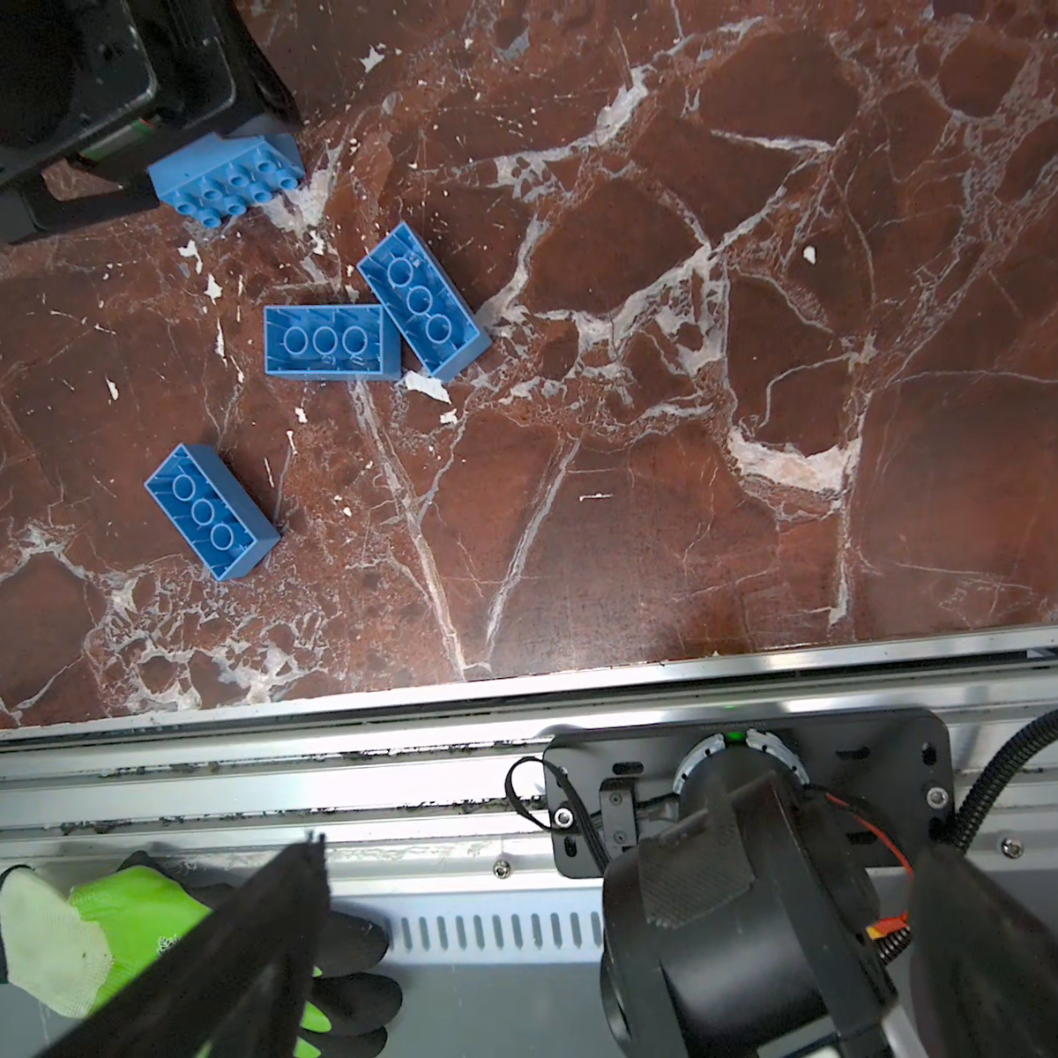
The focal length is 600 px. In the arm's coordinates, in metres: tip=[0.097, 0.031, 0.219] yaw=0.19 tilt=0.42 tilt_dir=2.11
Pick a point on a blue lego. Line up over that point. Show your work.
Blue lego: pixel (194, 487)
Where the gripper would land: (666, 604)
Error right in the picture ≈ -0.247 m
Error up in the picture ≈ 0.057 m
Picture right, in the arm's axes = (cos(yaw), sin(yaw)) = (cos(0.19), sin(0.19)) = (0.982, 0.189)
Picture up, in the arm's axes = (-sin(yaw), cos(yaw)) = (-0.189, 0.982)
Move = error right * picture right + error up * picture up = -0.247 * (0.982, 0.189) + 0.057 * (-0.189, 0.982) = (-0.253, 0.009) m
Goal = tip + move = (0.097, 0.031) + (-0.253, 0.009) = (-0.156, 0.040) m
Length of the move = sqrt((-0.253)^2 + 0.009^2) = 0.253 m
Lined up to begin with (within 0.02 m)? 0.253 >= 0.02, so no
